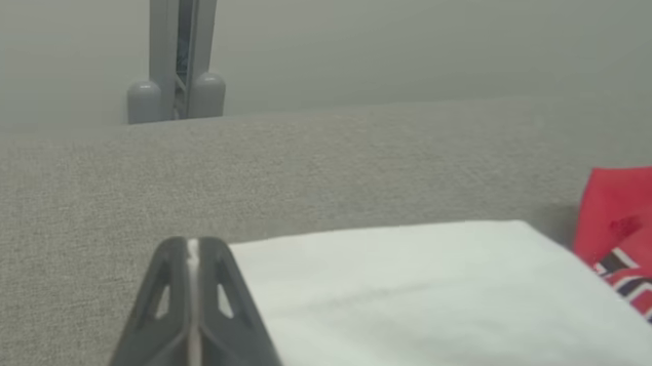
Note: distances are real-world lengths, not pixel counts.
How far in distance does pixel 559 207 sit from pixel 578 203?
0.054ft

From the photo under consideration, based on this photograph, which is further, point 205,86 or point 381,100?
point 381,100

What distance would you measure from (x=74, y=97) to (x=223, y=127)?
0.947ft

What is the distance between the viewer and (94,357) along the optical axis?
0.154 m

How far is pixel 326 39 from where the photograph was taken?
23.52 inches

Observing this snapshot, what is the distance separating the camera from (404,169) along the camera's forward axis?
0.294 metres

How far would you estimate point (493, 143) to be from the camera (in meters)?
0.348

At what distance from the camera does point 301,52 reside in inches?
23.41

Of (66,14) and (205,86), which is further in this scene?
(205,86)

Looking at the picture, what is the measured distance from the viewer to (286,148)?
0.291 metres

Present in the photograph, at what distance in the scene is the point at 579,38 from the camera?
0.749 meters

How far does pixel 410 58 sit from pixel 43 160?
0.512 metres

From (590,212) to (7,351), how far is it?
9.56 inches

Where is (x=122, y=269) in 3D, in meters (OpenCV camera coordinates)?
(-0.080, 0.034, 0.187)

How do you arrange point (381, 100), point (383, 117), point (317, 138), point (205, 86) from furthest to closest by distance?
1. point (381, 100)
2. point (205, 86)
3. point (383, 117)
4. point (317, 138)

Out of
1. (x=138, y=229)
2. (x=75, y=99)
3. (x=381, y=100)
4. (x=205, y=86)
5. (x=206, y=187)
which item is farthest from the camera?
(x=381, y=100)

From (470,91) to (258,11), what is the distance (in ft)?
1.086

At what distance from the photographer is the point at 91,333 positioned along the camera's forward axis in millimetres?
161

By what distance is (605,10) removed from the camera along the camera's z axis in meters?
0.734

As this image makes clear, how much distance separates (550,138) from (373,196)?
16.5 cm

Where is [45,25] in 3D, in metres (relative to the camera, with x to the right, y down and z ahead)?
(-0.263, -0.154, 0.439)

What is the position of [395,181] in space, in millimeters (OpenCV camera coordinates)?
(35, 0, 281)

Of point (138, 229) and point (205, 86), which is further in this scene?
point (205, 86)
